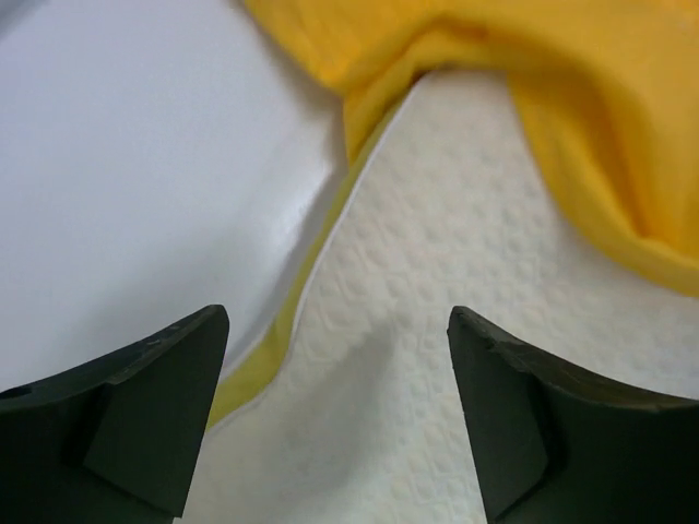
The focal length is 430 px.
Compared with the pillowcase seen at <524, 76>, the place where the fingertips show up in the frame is lower.
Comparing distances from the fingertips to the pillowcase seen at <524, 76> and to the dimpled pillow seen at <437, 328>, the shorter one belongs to the dimpled pillow.
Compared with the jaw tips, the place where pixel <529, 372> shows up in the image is lower.
